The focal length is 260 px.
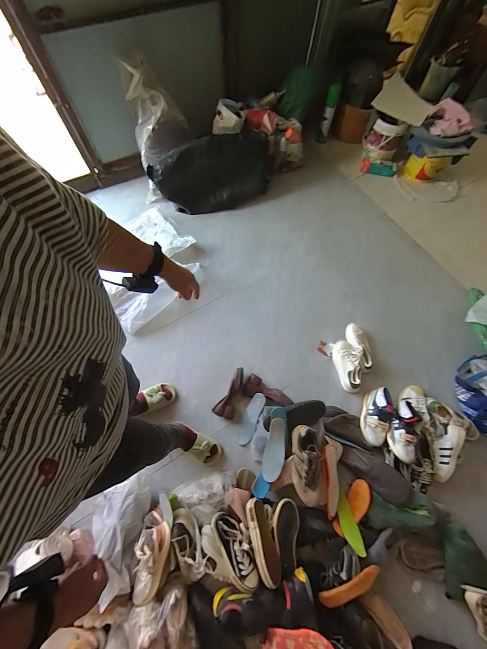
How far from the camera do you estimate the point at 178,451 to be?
3.538 ft

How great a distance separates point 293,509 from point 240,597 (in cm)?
30.4

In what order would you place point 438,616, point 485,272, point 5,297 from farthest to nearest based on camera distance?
point 485,272
point 438,616
point 5,297

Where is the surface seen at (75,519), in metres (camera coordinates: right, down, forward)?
(-0.641, 0.746, 0.977)

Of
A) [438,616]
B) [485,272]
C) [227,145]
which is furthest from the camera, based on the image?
[485,272]

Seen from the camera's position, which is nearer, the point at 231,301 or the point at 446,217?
the point at 231,301

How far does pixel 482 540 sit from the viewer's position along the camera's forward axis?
0.97 meters

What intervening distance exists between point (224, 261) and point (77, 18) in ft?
3.66

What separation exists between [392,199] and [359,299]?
842 mm

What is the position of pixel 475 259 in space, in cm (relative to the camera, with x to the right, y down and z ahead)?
(138.7, -39.1, 152.8)

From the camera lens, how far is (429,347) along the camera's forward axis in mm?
1258

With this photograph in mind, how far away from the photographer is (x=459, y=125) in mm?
1367

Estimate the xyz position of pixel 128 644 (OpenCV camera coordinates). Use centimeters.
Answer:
(-36.3, 101.0, 80.7)

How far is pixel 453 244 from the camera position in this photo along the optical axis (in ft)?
5.19

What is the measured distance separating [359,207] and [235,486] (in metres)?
1.70

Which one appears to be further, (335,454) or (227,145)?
(227,145)

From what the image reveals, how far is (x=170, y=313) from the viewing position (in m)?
1.31

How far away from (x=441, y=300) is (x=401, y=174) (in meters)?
0.92

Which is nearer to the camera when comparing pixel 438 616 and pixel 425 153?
pixel 438 616

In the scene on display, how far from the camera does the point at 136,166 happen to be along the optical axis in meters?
1.50

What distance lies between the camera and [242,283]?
1417 millimetres

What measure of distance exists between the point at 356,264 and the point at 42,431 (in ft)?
5.00

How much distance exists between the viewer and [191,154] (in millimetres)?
1314
